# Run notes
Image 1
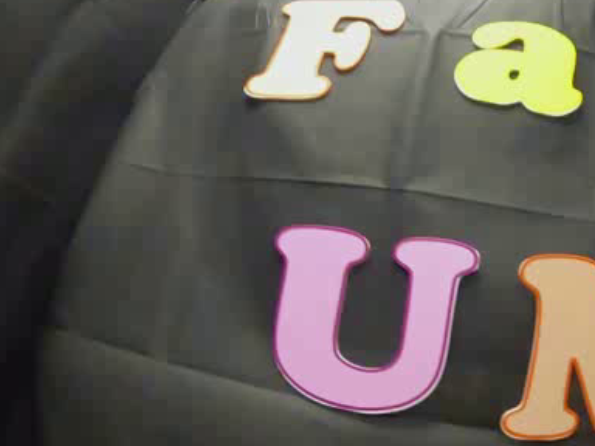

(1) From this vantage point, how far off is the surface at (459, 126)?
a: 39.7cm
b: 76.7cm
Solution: b
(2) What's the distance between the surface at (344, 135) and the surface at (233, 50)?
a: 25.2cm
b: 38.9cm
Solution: b
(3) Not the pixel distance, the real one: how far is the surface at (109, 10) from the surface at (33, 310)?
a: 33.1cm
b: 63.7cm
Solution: b
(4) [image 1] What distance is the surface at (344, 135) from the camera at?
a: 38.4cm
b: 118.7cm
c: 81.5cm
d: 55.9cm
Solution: c
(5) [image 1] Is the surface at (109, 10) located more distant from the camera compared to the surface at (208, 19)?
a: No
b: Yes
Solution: a
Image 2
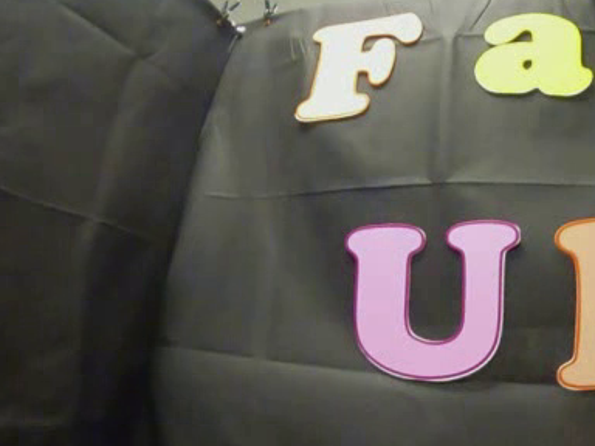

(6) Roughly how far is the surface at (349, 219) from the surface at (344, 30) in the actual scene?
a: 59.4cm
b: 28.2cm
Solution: a
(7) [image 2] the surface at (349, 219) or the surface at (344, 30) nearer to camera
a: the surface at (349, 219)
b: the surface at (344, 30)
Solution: a
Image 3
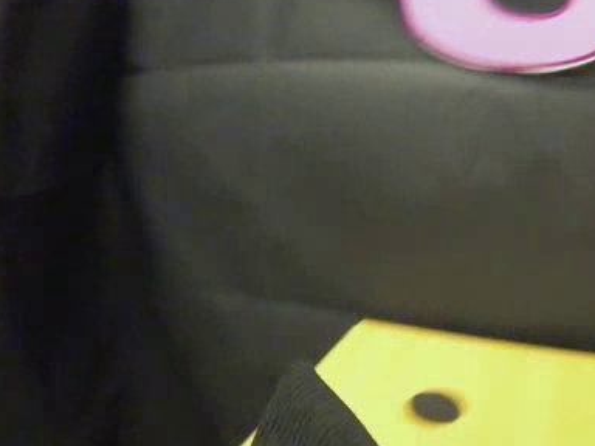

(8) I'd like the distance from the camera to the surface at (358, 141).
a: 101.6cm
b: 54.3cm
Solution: b
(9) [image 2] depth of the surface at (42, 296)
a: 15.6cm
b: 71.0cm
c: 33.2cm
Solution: b
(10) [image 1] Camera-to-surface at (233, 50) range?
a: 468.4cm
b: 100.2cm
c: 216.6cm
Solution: b
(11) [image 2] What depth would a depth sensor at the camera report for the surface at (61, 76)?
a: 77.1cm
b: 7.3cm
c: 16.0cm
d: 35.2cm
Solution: a
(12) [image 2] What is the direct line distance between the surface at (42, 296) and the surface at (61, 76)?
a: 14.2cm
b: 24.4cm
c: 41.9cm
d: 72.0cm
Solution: c
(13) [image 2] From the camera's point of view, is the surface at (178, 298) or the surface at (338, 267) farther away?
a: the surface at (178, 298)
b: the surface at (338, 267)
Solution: a
